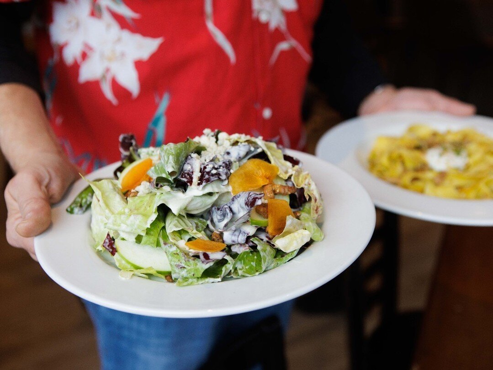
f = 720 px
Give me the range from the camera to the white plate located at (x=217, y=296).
0.545 m
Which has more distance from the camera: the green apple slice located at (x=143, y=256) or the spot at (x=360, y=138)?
the spot at (x=360, y=138)
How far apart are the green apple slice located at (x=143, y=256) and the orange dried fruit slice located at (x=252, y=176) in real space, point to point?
0.115 m
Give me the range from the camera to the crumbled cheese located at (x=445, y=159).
0.898 m
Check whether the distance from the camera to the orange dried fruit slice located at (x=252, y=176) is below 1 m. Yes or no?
yes
